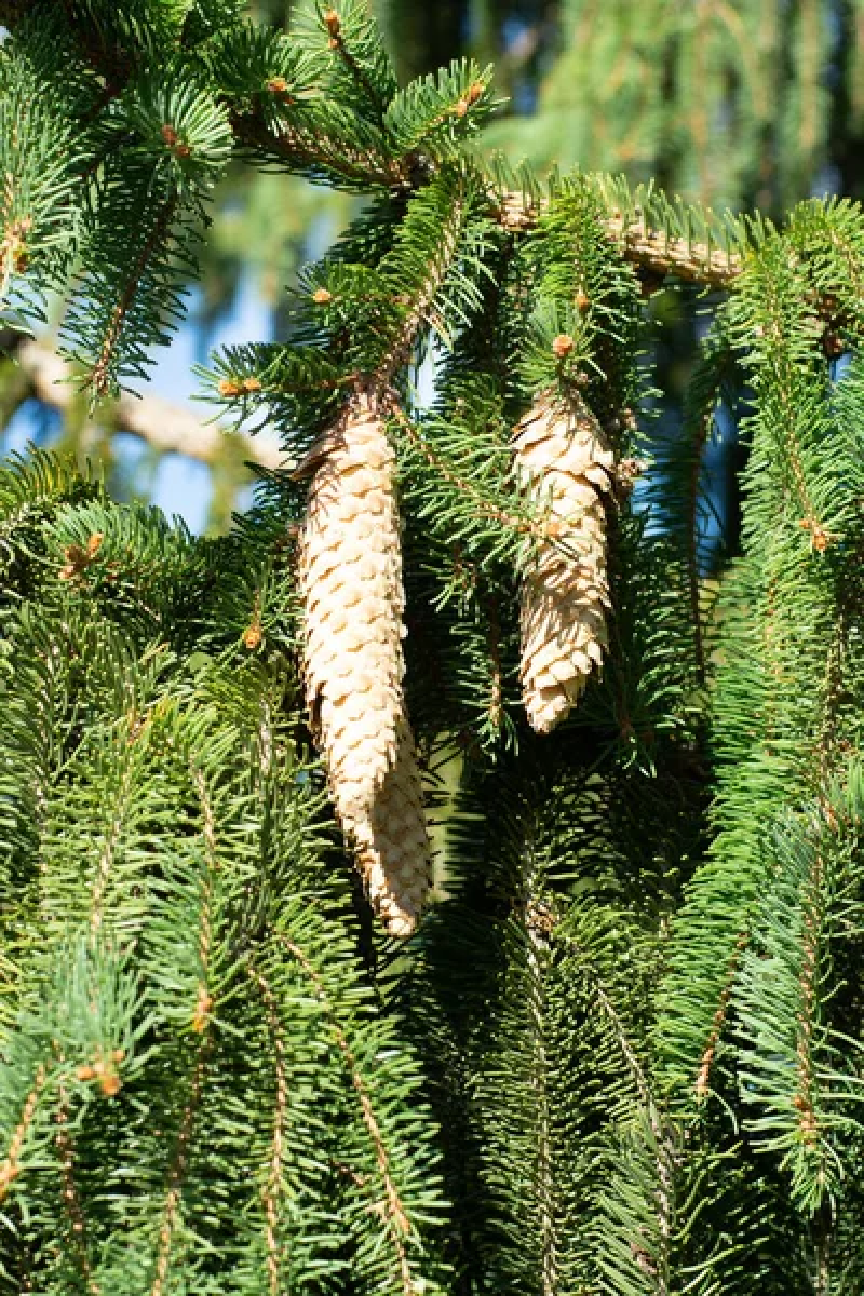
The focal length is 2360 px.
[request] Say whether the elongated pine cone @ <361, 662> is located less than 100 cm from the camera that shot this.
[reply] Yes
